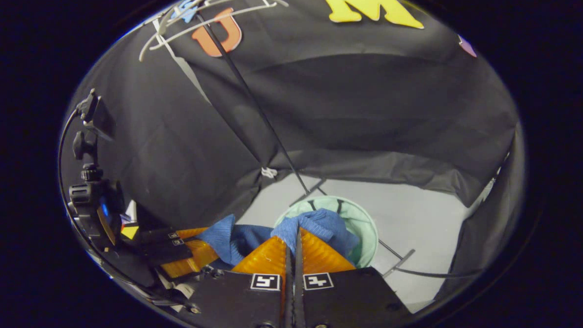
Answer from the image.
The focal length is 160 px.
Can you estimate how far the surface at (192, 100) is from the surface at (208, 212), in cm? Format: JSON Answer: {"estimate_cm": 94.7}
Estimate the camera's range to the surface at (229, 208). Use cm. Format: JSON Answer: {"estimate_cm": 113.1}
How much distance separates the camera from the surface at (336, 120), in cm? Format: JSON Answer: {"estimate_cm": 66.9}
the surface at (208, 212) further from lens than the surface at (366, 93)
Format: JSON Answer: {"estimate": true}
